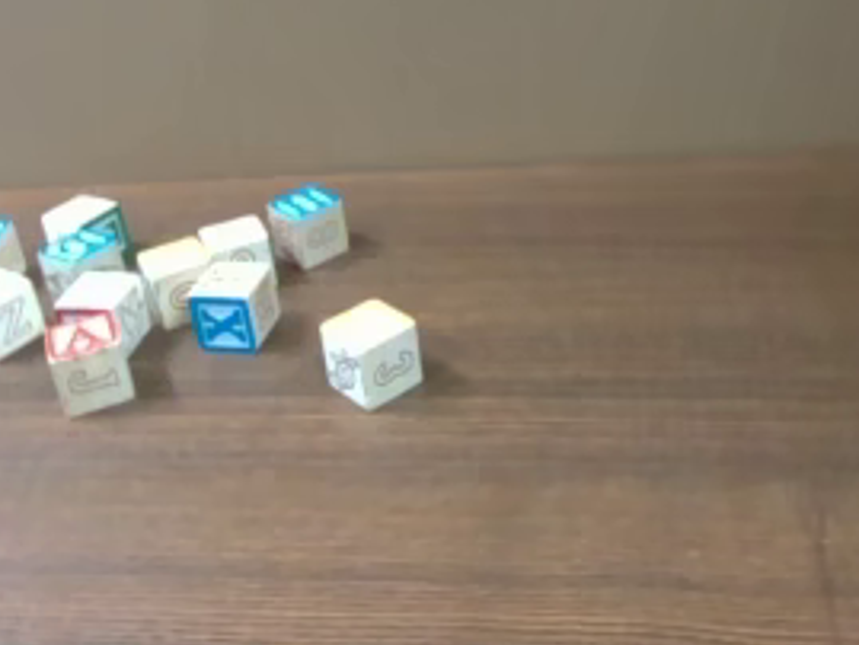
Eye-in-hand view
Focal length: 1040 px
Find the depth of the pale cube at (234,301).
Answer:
Roughly 45.8cm.
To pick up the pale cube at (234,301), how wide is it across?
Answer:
roughly 3.9cm
